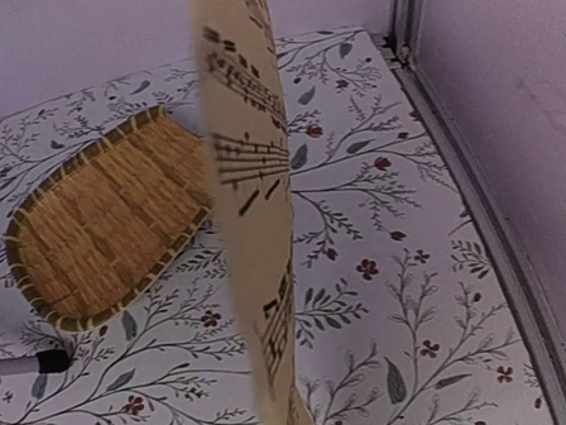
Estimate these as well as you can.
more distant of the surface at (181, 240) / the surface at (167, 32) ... the surface at (167, 32)
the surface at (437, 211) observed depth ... 0.351 m
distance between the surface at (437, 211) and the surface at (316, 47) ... 0.251 m
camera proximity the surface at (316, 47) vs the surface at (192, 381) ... the surface at (192, 381)
